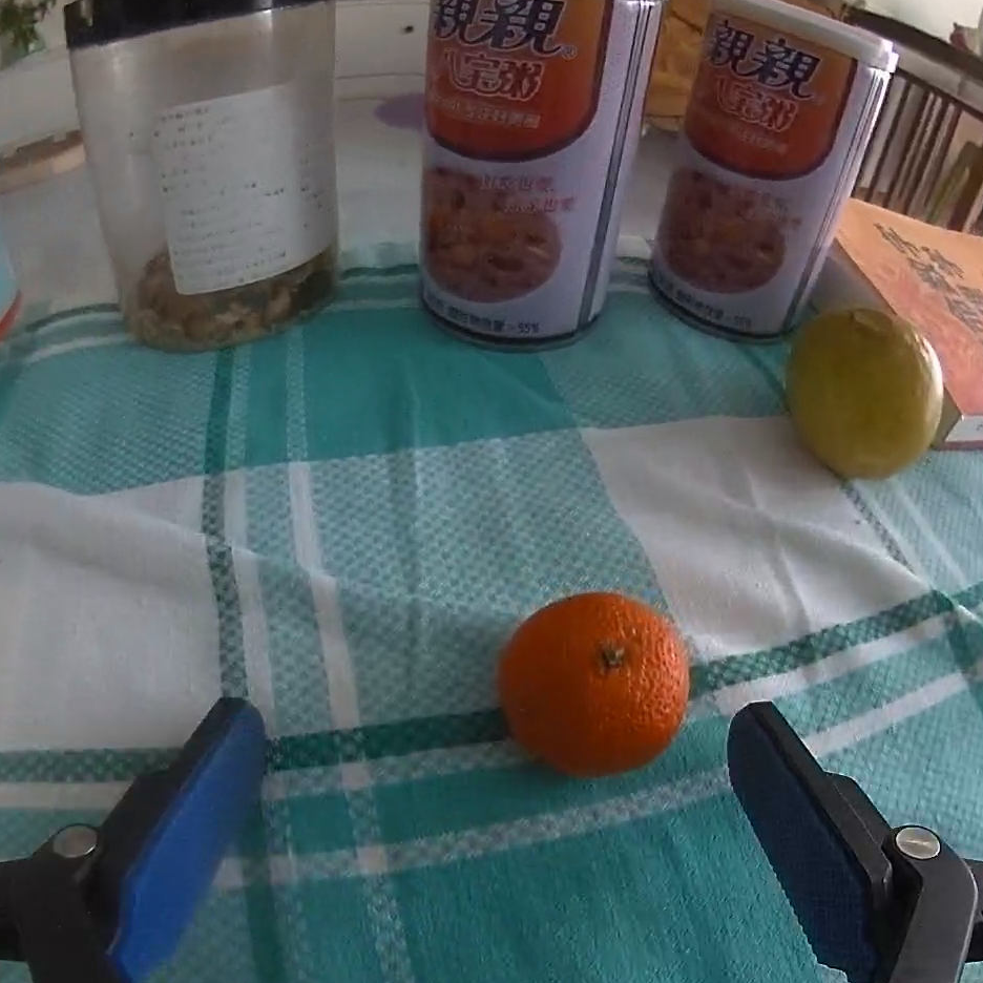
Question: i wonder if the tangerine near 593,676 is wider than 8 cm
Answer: nope

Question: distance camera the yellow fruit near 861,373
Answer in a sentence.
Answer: The estimated depth of the yellow fruit near 861,373 from the camera is 15.3 cm.

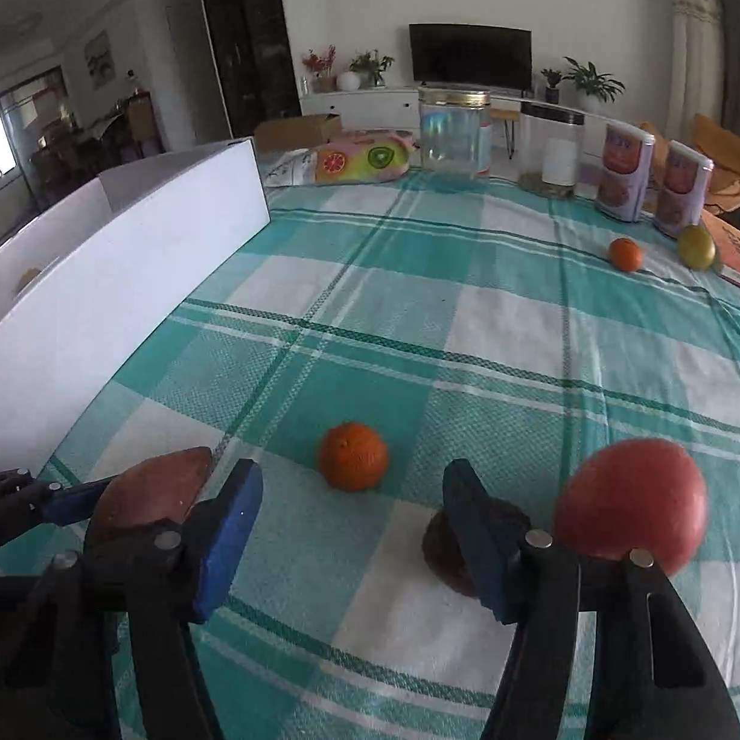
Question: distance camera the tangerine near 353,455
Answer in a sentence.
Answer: The estimated depth of the tangerine near 353,455 from the camera is 15.9 cm.

